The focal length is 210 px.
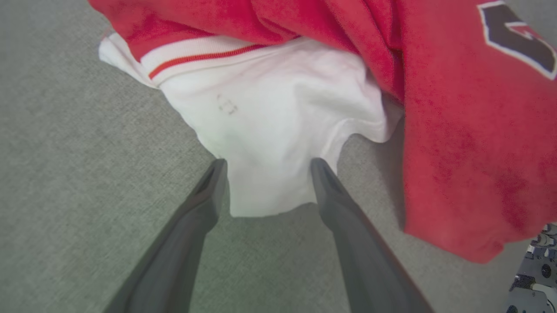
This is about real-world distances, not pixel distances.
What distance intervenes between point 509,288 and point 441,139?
14.6cm

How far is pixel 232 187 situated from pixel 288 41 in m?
0.084

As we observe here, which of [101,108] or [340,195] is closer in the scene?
[340,195]

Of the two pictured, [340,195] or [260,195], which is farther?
[260,195]

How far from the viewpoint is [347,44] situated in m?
0.105

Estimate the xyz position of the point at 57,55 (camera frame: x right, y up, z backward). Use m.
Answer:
(-0.142, 0.061, -0.129)

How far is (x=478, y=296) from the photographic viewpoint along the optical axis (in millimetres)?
138

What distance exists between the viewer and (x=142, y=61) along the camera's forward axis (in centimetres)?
11.9

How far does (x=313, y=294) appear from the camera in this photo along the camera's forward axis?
0.383 feet

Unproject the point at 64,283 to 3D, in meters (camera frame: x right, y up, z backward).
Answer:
(-0.108, -0.068, -0.101)

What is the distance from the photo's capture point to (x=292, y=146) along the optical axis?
104 millimetres

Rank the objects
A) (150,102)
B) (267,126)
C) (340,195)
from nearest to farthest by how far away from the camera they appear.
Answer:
(340,195) < (267,126) < (150,102)

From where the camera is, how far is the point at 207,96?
0.369 feet

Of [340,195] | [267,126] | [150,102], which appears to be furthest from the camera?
[150,102]

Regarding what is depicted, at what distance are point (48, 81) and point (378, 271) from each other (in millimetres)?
197

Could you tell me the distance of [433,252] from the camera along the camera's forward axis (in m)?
0.134

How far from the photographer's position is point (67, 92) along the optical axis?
123mm

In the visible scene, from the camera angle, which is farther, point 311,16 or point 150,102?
point 150,102

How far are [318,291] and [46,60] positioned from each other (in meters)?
0.219

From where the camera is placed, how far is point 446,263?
5.34 inches

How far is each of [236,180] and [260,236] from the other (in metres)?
0.035

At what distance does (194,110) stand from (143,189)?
51mm

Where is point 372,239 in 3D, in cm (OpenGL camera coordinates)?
(2.8, -2.7, -6.3)
